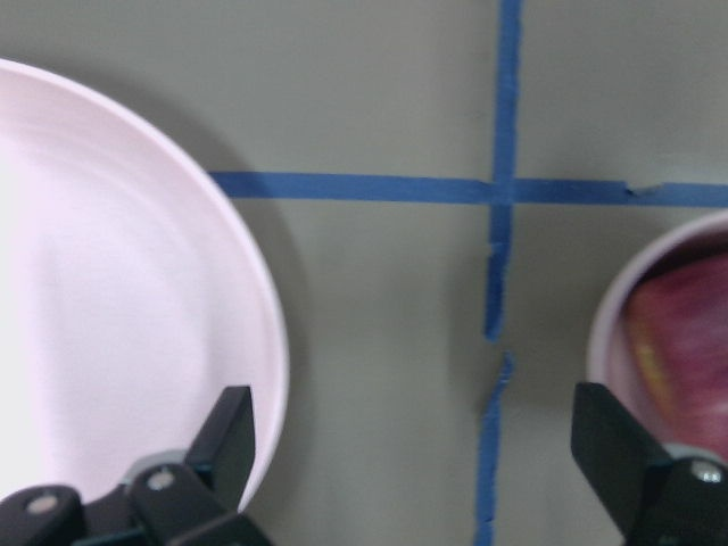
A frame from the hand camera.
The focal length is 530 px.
Operator: I want the depth gap: how far behind the surface at <610, 397> is the surface at <175, 433>, in m? Just the number.
Robot: 0.073
Operator: Has the surface at <602, 173> got more than 0.3 m of space between it and the camera?
Robot: no
Operator: Which one is farther, camera-wise: the surface at <705, 159> or the surface at <75, 49>?
Robot: surface at <705, 159>
